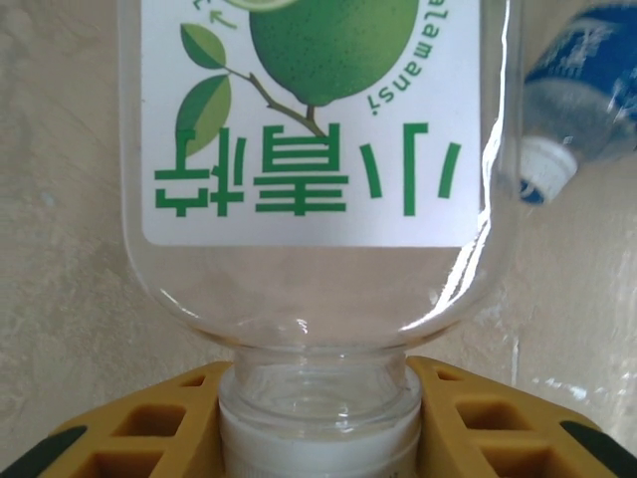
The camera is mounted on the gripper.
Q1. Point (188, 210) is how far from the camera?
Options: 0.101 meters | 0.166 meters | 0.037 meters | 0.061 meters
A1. 0.061 meters

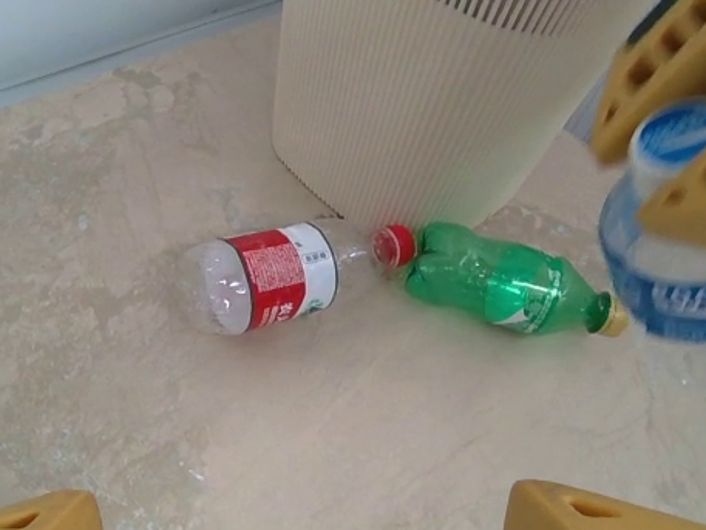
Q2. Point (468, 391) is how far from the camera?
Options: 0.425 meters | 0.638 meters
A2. 0.425 meters

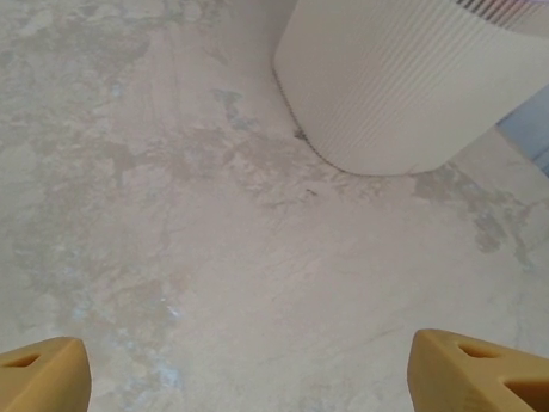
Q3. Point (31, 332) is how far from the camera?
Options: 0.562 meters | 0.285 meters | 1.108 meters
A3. 0.285 meters

